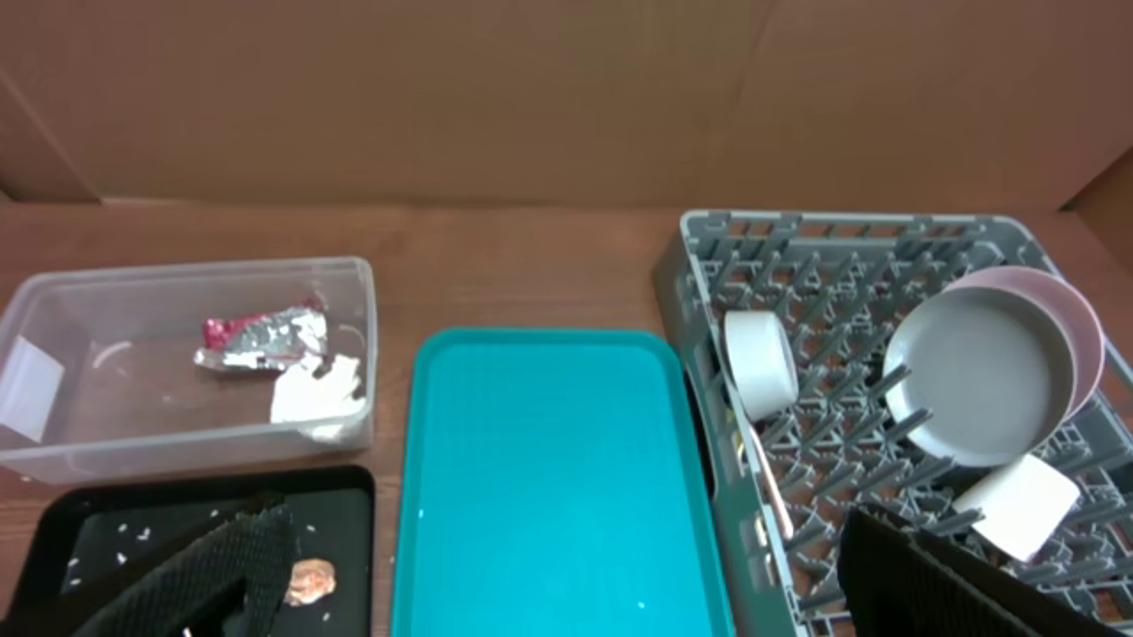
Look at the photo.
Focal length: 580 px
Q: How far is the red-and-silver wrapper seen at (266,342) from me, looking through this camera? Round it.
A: 59cm.
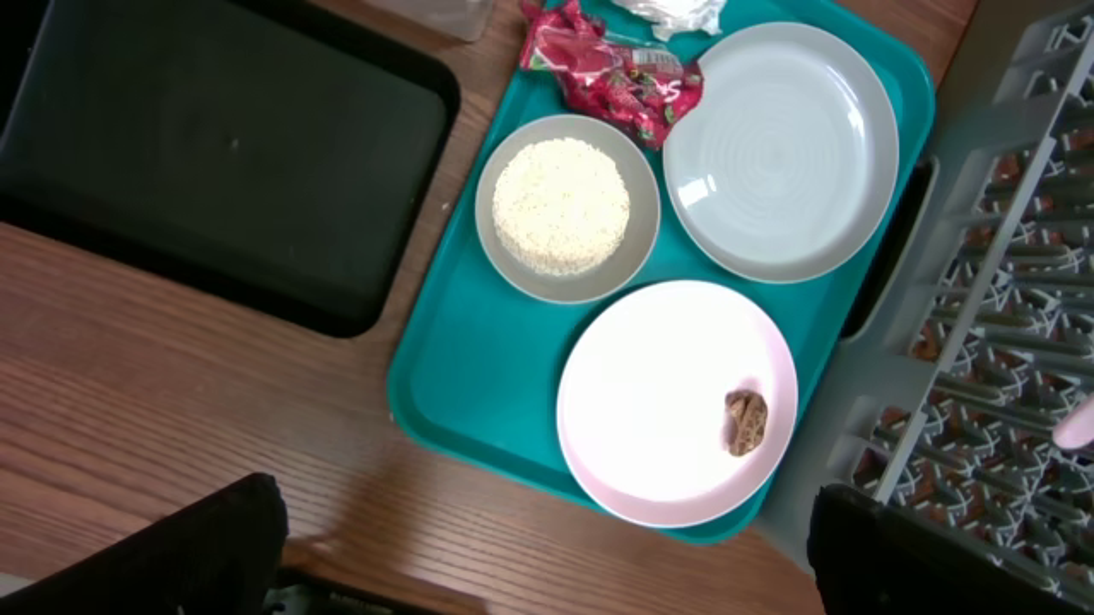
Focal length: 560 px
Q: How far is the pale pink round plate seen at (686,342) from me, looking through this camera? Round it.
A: 42cm.
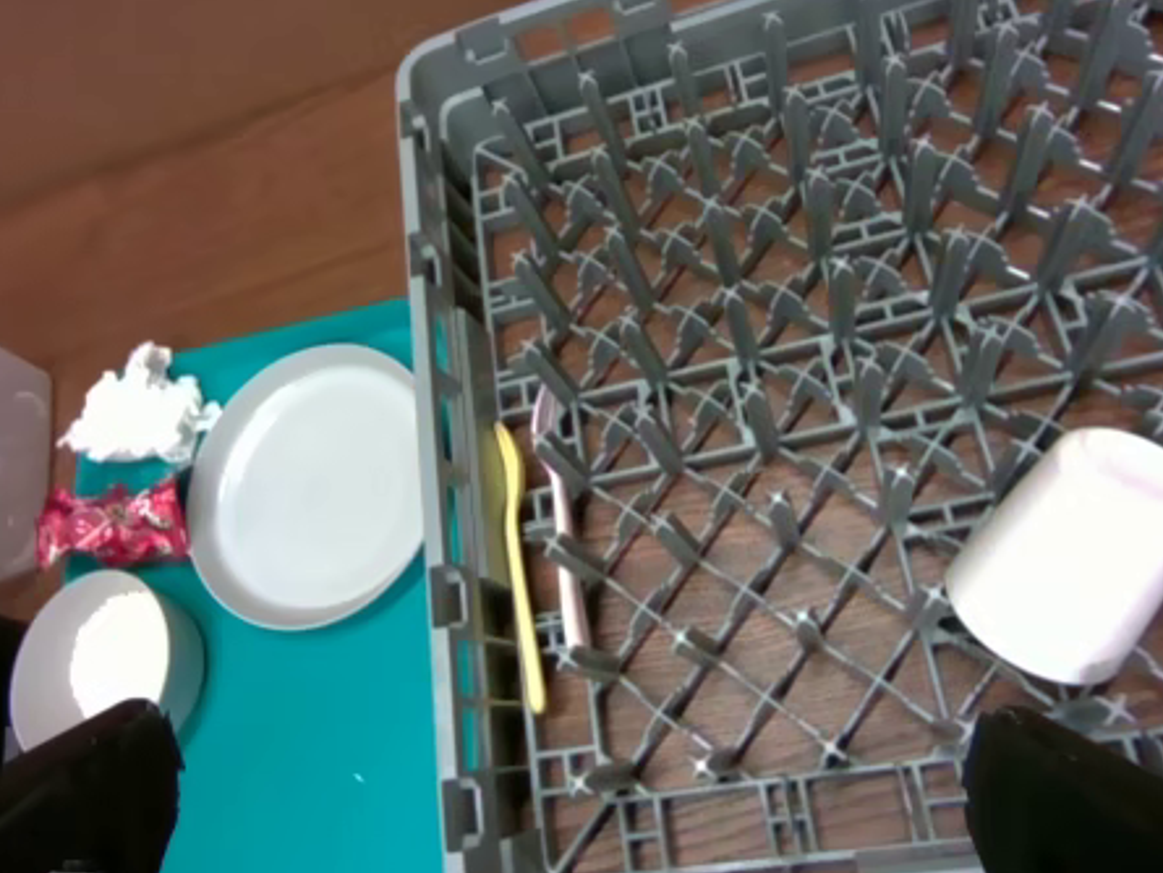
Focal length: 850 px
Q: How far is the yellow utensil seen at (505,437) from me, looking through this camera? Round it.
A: 48cm.
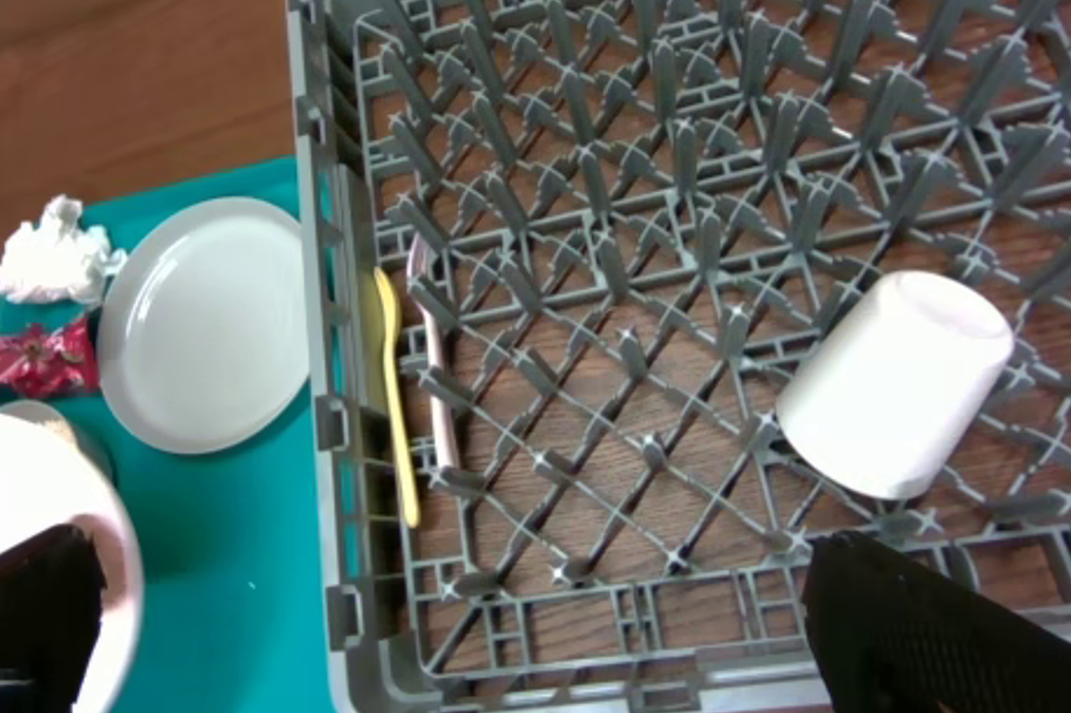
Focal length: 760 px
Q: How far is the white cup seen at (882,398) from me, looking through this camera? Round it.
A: 33cm.
